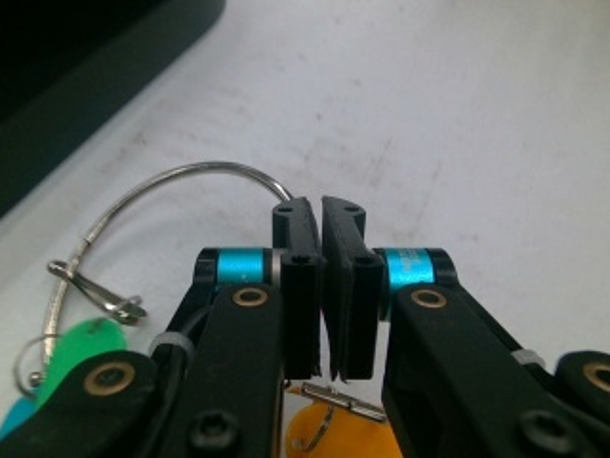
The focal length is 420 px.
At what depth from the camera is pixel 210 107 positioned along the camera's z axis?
0.613 ft

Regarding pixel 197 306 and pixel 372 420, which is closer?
pixel 197 306

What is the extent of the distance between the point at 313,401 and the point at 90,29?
20.6cm

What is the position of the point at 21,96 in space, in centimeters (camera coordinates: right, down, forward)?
(-13.1, -6.2, 18.2)

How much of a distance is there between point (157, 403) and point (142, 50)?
0.169m

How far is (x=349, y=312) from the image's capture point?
0.271 ft

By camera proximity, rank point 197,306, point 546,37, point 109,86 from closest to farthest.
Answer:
point 197,306 → point 109,86 → point 546,37

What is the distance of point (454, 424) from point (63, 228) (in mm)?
144

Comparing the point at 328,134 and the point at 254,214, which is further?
the point at 328,134

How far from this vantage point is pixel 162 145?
0.563 ft

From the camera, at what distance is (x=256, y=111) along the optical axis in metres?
0.187

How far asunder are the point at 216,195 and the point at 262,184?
0.061 ft

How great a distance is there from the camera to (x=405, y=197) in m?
0.166

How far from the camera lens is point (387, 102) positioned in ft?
0.649

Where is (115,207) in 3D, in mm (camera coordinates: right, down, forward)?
(-72, -8, 152)

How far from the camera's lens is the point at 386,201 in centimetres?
16.4

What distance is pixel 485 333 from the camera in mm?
64

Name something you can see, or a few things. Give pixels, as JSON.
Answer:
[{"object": "wire ring", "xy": [161, 191]}]
